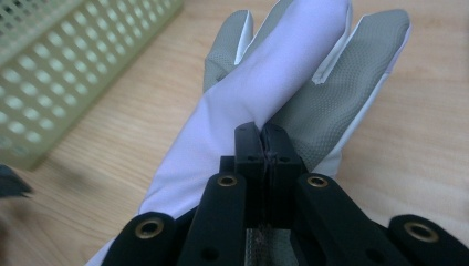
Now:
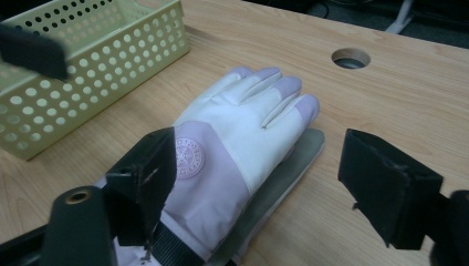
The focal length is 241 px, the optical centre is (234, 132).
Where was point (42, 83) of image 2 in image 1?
[23, 62]
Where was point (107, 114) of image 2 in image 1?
[112, 94]
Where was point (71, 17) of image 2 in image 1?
out of view
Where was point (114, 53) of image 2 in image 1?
[102, 13]
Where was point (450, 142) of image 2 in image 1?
out of view
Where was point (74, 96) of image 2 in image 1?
[68, 77]
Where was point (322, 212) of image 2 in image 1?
[428, 124]
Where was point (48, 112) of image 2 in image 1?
[40, 102]
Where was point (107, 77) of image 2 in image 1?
[101, 46]
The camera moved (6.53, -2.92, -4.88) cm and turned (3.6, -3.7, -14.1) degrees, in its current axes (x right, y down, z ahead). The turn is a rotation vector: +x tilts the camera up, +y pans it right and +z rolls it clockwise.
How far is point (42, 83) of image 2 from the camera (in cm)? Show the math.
Match in image 1: (23, 62)
Lens distortion: small
Corrected for the turn = (23, 62) rotated by (-3.6, 3.7, 14.1) degrees = (72, 37)
Disparity in y = 37 - 83 = -46 px
Pixels from centre = 37 - 132 = -95 px
Depth = (focal length × move down - pixels from centre × move ahead) / disparity = (241 × (-2.92) - (-95) × (-4.88)) / (-46) = (-703.72 - 463.6) / (-46) = -1167.32 / (-46) = 25.4 cm
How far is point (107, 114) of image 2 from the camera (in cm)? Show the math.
Match in image 1: (112, 94)
Lens distortion: small
Corrected for the turn = (112, 94) rotated by (-3.6, 3.7, 14.1) degrees = (143, 85)
Disparity in x = 143 - 107 = 36 px
Pixels from centre = 143 - 234 = -91 px
Depth = (focal length × move right - pixels from centre × move ahead) / disparity = (241 × 6.53 - (-91) × (-4.88)) / 36 = (1573.73 - 444.08) / 36 = 1129.65 / 36 = 31.4 cm
